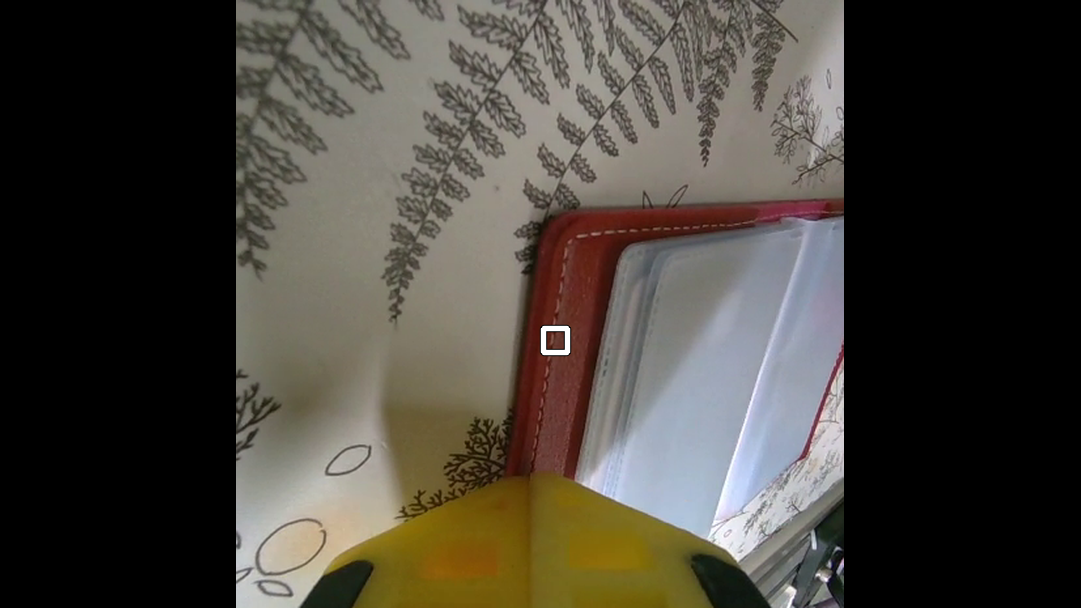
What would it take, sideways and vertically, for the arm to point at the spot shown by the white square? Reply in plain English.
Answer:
0.4 cm right and 3.2 cm up to line up with the spot shown by the white square.
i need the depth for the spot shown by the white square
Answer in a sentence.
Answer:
It's 8.2 cm away.
